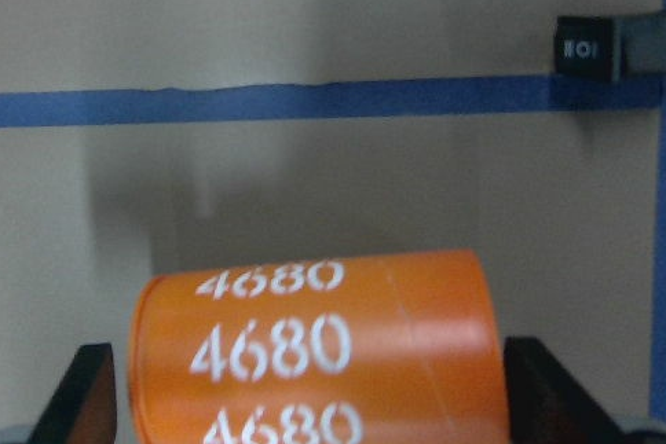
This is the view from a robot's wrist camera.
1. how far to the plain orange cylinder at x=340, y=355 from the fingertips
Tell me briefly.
Right now, the plain orange cylinder at x=340, y=355 is 0.036 m from the gripper tips.
